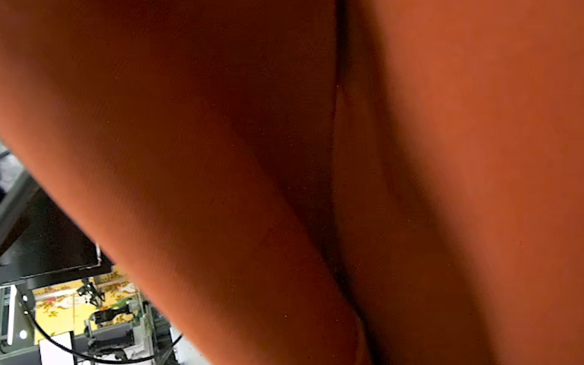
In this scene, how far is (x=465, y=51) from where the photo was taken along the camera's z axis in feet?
0.176

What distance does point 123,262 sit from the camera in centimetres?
8.1

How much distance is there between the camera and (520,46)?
0.047m

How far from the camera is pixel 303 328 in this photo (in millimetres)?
78

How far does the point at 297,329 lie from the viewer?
0.078 metres

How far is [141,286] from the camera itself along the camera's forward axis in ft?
0.270

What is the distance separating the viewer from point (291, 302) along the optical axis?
0.079 meters

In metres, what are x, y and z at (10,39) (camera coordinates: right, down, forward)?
(-0.038, -0.019, 0.067)

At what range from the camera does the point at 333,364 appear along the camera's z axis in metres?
0.079

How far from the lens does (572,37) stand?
4.3cm

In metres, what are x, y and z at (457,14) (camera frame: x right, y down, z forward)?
(0.023, -0.021, 0.053)

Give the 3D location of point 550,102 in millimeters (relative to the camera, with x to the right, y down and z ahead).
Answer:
(32, -9, 46)
